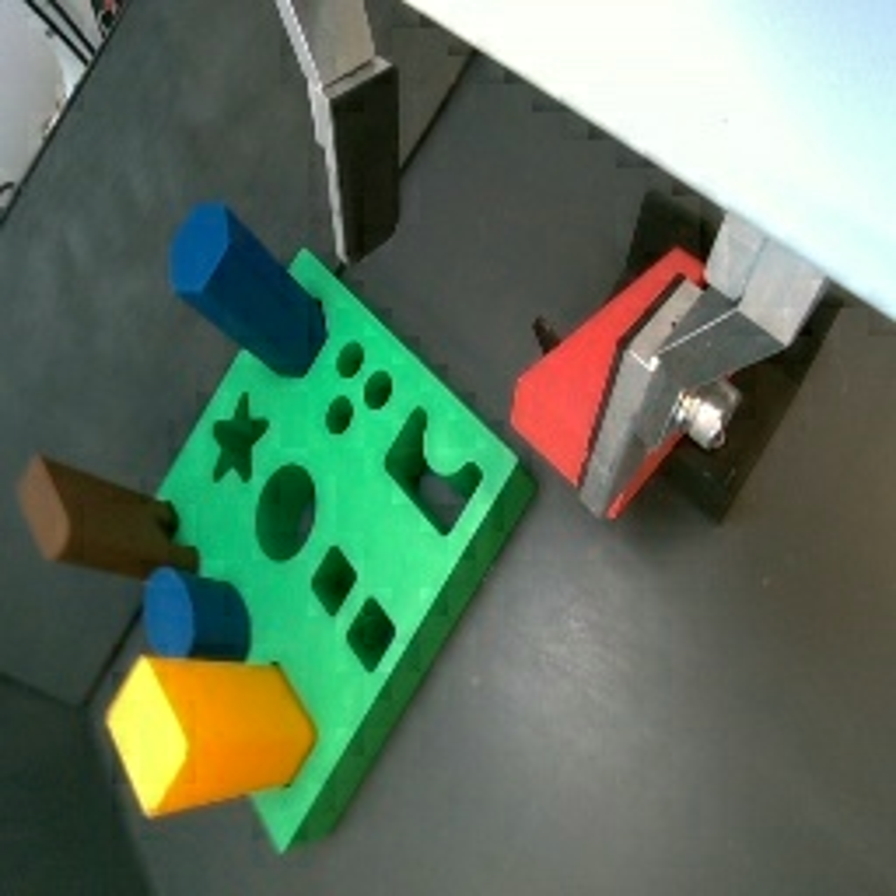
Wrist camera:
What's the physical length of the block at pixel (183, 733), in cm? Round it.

10 centimetres

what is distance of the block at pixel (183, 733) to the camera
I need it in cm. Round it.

25 centimetres

